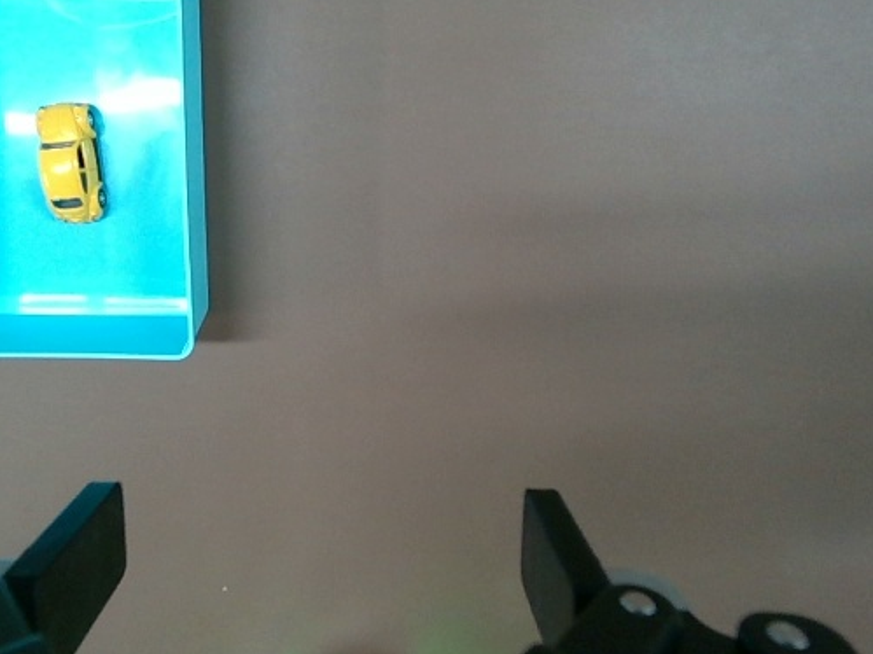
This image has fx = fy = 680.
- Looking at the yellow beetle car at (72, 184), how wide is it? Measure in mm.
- That'd be about 46mm.
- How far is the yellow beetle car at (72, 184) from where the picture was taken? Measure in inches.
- It's about 22.7in away.
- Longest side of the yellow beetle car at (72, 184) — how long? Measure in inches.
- Best guess, 4.0in.
